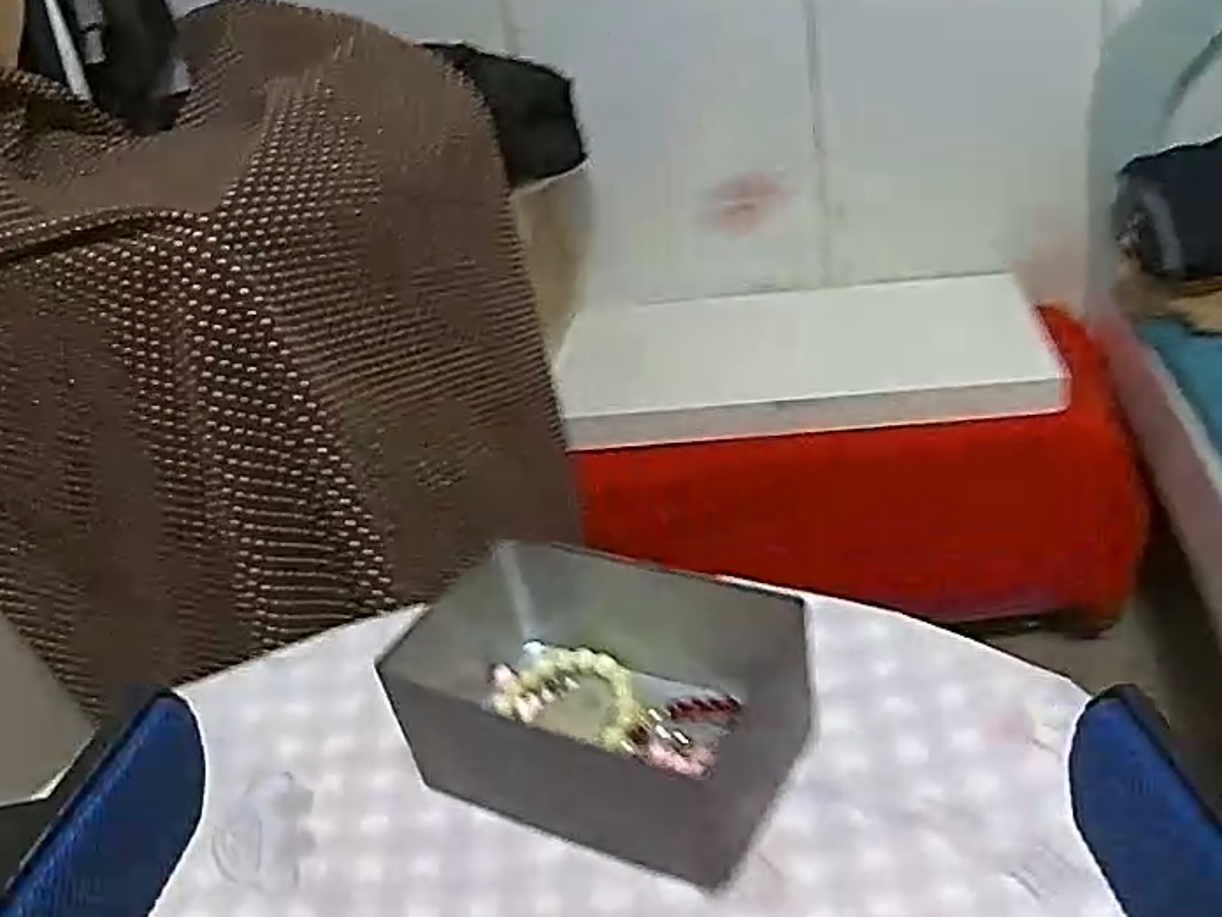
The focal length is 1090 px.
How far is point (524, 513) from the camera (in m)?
1.141
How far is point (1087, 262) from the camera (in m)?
1.438
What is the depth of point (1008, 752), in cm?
39.2
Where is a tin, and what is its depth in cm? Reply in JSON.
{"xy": [603, 768], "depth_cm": 35.1}
